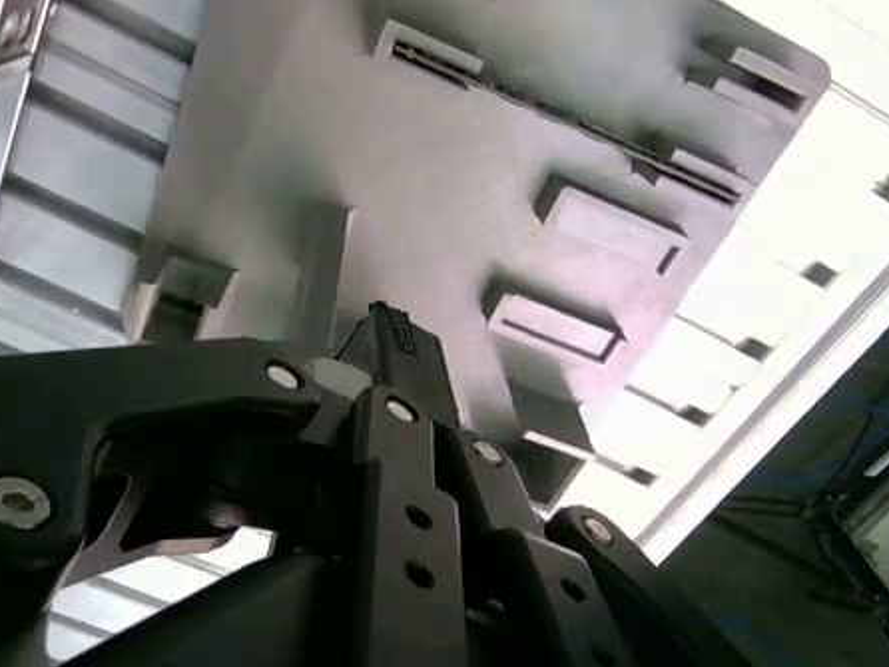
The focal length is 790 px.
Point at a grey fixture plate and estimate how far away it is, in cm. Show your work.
Location: (299, 124)
Opposite edges: (195, 63), (712, 251)
Apparent span = sqrt((712 - 195)**2 + (251 - 63)**2) = 550 px
Real span ~ 21.4 cm
Distance from the camera = focal length * real span / apparent span = 790 * 21.4 / 550 = 30.7 cm
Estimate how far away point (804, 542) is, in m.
1.351
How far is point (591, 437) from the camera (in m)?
0.370
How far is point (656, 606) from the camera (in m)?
0.111
